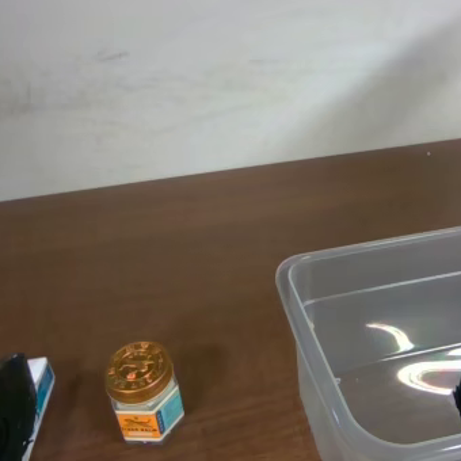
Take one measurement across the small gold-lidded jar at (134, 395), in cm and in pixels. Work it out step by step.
Real size ≈ 3.7 cm
Edge pixels: (112, 401), (176, 384)
Apparent size = sqrt((176 - 112)^2 + (401 - 384)^2) = 66 px
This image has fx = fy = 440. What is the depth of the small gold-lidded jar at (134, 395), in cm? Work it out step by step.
Distance = focal length * real size / apparent size = 440 * 3.7 / 66 = 24.7 cm
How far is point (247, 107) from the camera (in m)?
0.597
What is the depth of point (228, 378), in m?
0.308
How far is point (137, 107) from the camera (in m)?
0.570
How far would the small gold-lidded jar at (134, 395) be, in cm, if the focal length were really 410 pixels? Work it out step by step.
Distance = focal length * real size / apparent size = 410 * 3.7 / 66 = 23.0 cm
